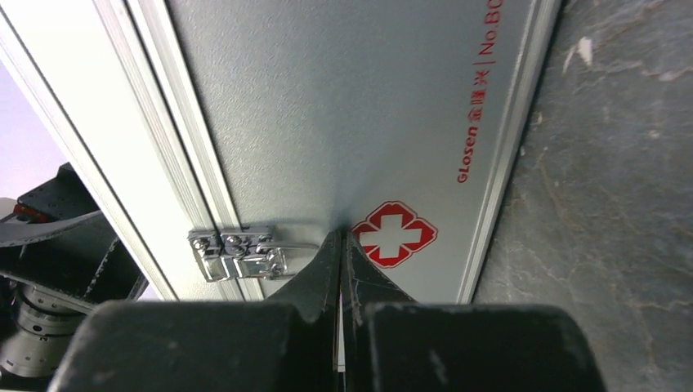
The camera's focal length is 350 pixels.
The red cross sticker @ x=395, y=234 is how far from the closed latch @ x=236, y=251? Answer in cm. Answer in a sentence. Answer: The real-world distance between the closed latch @ x=236, y=251 and the red cross sticker @ x=395, y=234 is approximately 6.6 centimeters.
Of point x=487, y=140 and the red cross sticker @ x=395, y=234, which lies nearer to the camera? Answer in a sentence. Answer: Between point x=487, y=140 and the red cross sticker @ x=395, y=234, the one more in the foreground is point x=487, y=140.
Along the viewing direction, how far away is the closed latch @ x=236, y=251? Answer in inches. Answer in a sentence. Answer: Along the camera's viewing axis, the closed latch @ x=236, y=251 is 5.7 inches out.
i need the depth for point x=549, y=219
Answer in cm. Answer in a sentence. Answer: Point x=549, y=219 is at a depth of 11.3 centimeters.
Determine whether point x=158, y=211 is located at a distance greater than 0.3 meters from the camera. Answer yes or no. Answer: no
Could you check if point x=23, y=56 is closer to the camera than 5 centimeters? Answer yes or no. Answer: no
